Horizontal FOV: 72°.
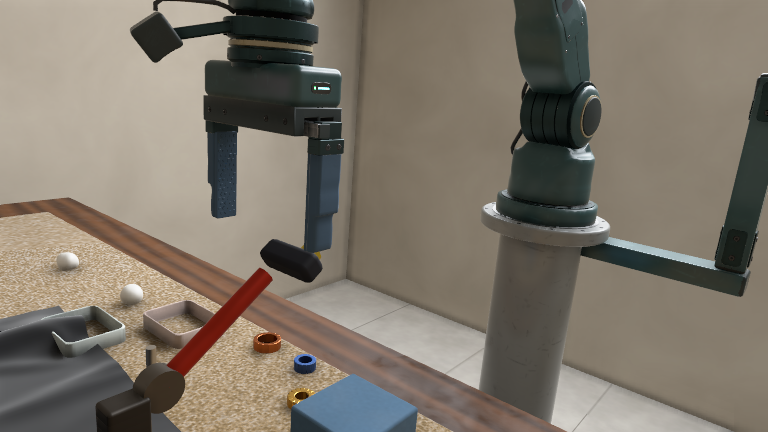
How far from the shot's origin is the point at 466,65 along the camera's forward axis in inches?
90.92

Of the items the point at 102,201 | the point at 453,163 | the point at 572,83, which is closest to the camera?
the point at 572,83

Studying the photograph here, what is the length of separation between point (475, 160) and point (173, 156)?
1.247 metres

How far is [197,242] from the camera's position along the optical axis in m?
2.185

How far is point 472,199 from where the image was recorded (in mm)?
2385

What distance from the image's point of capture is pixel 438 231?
2.528 meters

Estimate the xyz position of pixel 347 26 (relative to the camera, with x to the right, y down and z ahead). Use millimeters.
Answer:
(-176, -916, 2571)

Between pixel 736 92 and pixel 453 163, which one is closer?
pixel 736 92

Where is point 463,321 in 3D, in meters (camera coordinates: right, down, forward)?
(0.375, 0.498, 2.510)

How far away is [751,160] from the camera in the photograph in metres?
0.607

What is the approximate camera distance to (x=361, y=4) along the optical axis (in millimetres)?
2612

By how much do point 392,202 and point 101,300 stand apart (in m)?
1.979

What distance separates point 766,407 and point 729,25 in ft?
4.144

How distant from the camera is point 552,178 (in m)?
0.695

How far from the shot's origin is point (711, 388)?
6.157 ft

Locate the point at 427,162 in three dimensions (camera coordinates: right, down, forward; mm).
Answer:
(205, -253, 2512)

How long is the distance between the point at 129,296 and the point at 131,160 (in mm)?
1315

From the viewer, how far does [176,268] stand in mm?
928

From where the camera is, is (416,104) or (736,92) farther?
(416,104)

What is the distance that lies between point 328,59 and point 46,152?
1.281 meters

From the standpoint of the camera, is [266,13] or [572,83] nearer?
[266,13]

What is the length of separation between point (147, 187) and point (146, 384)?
69.31 inches

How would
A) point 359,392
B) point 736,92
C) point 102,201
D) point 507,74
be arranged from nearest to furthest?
point 359,392 < point 736,92 < point 102,201 < point 507,74
